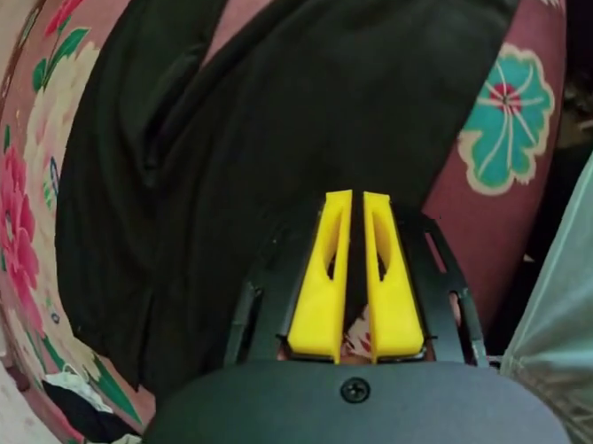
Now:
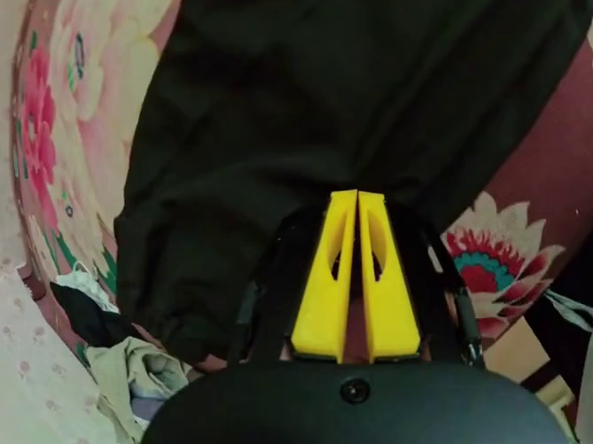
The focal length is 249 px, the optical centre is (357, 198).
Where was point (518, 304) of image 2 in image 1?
hidden
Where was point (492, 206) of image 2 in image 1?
hidden
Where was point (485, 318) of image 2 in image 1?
hidden
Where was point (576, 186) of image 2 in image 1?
[469, 276]
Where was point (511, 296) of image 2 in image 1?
hidden
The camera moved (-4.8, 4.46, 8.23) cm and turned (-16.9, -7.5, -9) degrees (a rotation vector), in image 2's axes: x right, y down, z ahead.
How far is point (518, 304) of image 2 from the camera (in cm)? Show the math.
Same point in image 1: hidden, so can't triangulate
Depth ~ 21.6 cm
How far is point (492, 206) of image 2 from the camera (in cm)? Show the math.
Same point in image 1: hidden, so can't triangulate
Depth ~ 19.1 cm
